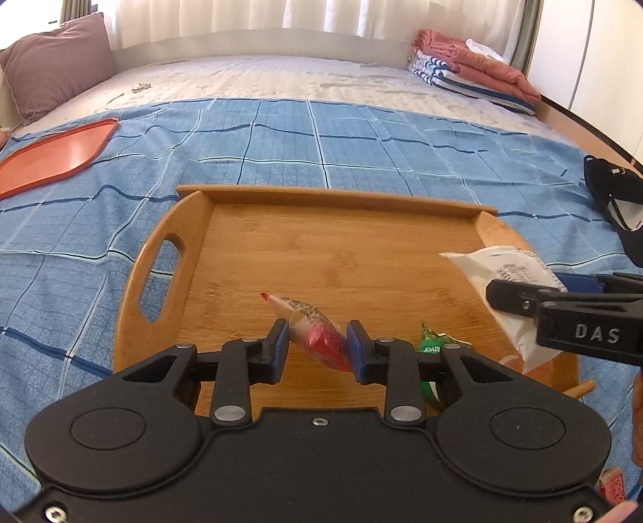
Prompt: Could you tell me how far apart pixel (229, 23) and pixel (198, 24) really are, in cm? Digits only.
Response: 15.6

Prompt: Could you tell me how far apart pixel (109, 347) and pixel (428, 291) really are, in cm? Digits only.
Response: 26.2

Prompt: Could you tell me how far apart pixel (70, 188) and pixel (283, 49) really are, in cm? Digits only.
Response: 124.9

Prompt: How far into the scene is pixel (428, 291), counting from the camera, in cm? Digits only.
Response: 24.8

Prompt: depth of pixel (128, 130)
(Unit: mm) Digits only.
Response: 454

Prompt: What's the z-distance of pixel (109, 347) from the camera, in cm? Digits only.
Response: 17.2

